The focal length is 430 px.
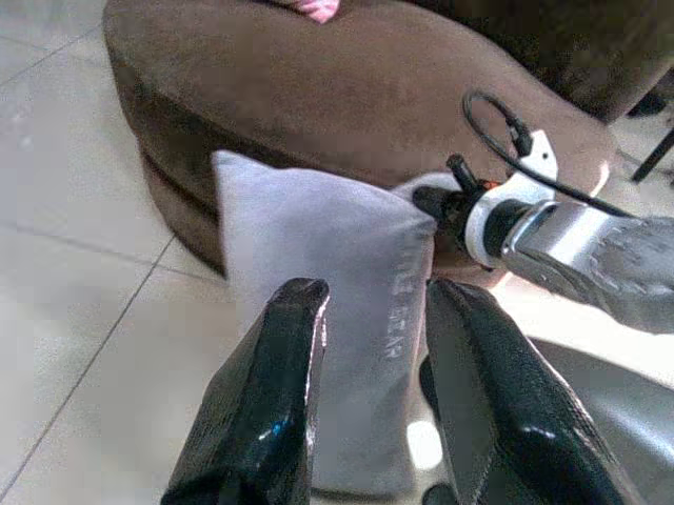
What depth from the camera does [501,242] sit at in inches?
12.55

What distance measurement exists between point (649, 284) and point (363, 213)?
9.56 inches

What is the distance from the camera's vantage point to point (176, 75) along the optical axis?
492 mm

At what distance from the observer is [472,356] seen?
0.230ft

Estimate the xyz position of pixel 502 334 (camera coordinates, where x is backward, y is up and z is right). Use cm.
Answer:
(-7.1, -1.4, 2.7)

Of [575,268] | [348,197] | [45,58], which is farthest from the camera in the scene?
[45,58]

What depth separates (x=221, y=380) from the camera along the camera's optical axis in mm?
69

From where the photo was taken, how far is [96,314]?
2.198 ft

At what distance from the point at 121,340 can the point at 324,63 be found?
49.8 centimetres

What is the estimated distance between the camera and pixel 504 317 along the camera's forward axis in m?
0.08

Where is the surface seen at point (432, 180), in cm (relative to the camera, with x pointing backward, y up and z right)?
(-42.5, 7.2, 8.9)

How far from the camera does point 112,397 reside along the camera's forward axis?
0.59 metres

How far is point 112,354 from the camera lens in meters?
0.63

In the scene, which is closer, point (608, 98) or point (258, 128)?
point (258, 128)

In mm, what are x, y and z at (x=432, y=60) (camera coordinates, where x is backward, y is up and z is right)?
(-561, 253, 118)

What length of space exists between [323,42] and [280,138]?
14.8cm

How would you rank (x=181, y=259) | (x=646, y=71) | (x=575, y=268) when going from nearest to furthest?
(x=575, y=268), (x=646, y=71), (x=181, y=259)

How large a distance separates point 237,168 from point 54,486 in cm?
44.2

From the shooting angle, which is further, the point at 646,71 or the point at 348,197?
the point at 646,71

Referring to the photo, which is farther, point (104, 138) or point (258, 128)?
point (104, 138)

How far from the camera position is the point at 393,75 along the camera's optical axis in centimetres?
51.5

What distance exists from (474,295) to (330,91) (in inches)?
17.38

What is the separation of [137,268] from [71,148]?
35.2 cm
